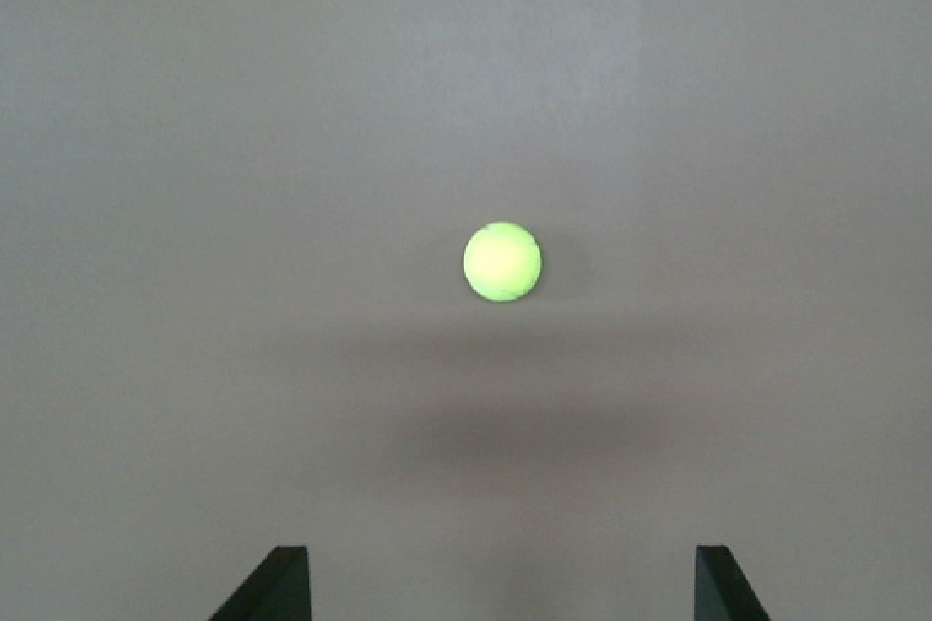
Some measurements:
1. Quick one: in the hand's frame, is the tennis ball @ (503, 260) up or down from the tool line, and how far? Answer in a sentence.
The gripper's vertical error to the tennis ball @ (503, 260), expressed in its own frame, is 69 mm up.
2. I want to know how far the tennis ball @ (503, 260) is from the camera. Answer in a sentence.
The z-distance from the camera to the tennis ball @ (503, 260) is 536 mm.
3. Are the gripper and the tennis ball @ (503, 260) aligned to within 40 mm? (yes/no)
no
